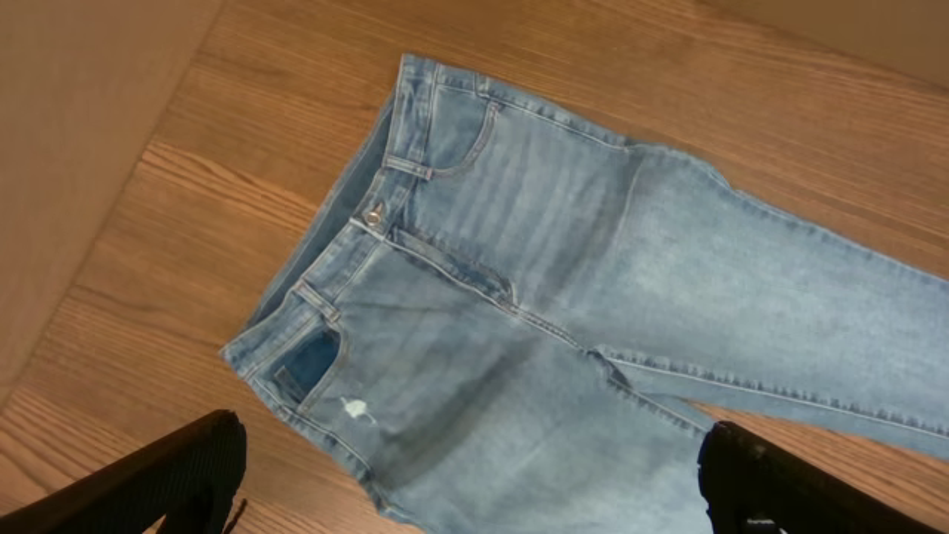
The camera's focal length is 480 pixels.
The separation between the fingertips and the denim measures 39.9cm.
